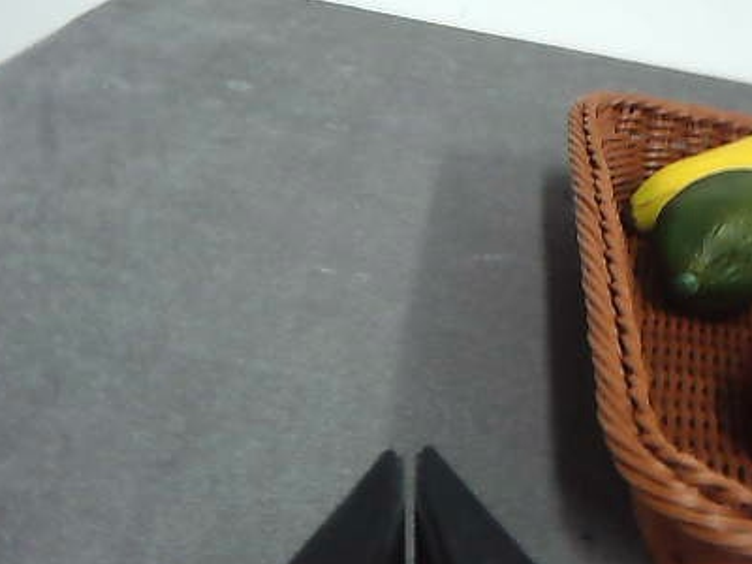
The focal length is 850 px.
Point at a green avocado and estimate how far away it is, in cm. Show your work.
Pixel: (728, 232)
Edge pixels: (713, 176), (748, 302)
Apparent size = √((748 − 713)² + (302 − 176)²) = 131 px
Real size ≈ 5.7 cm
Distance from the camera = focal length × real size ÷ apparent size = 850 × 5.7 ÷ 131 = 37.0 cm
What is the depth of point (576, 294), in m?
0.389
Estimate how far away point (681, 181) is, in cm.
40.3
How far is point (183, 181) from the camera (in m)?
0.421
